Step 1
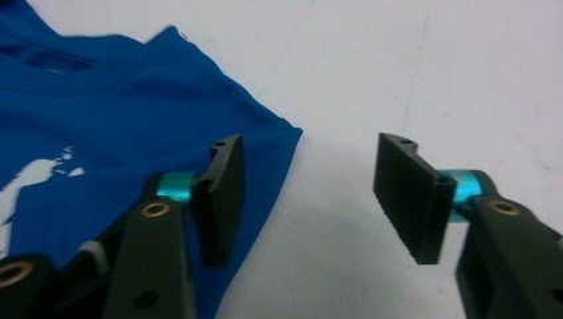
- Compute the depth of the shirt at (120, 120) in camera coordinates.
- 136 millimeters
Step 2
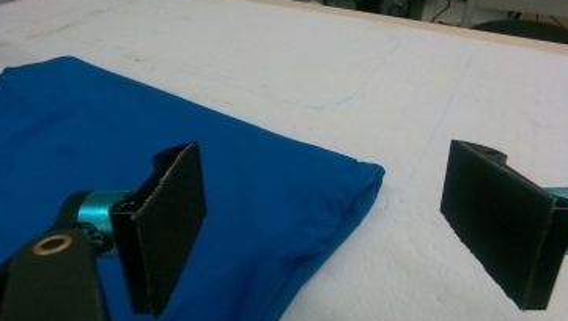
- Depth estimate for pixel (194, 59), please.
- 361 millimeters
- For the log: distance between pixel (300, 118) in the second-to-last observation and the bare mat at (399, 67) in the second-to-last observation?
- 66 millimeters
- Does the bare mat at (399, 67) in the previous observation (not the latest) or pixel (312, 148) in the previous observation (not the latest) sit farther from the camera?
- The bare mat at (399, 67) in the previous observation (not the latest)
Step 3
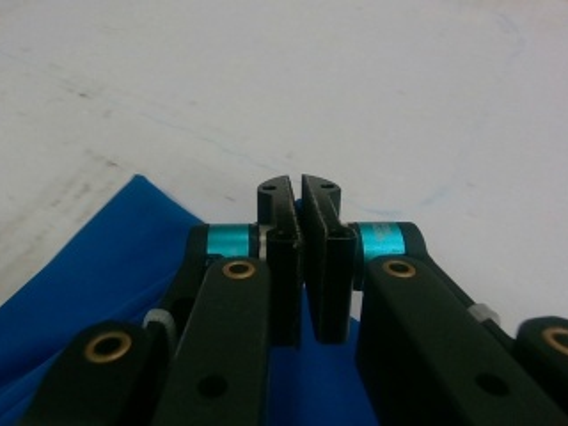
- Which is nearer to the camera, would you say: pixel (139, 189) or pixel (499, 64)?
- Pixel (139, 189)
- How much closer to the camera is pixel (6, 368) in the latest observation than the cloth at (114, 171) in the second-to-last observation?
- 82 millimeters
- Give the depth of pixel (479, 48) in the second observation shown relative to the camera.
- 343 millimeters
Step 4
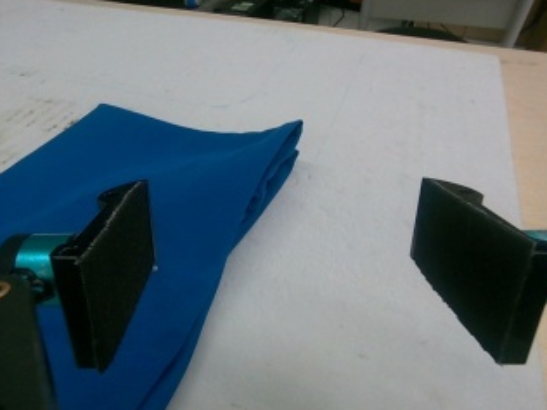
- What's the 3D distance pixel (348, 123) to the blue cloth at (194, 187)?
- 137 millimeters
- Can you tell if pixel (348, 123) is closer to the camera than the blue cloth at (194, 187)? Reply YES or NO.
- NO
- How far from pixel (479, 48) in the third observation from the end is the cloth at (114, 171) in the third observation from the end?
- 353 millimeters
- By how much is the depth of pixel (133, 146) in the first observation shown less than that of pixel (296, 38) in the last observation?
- 289 millimeters
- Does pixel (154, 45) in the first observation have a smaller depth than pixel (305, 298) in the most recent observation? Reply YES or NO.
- YES
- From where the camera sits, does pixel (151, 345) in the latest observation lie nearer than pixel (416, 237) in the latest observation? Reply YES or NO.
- NO
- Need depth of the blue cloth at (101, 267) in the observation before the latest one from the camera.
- 174 millimeters
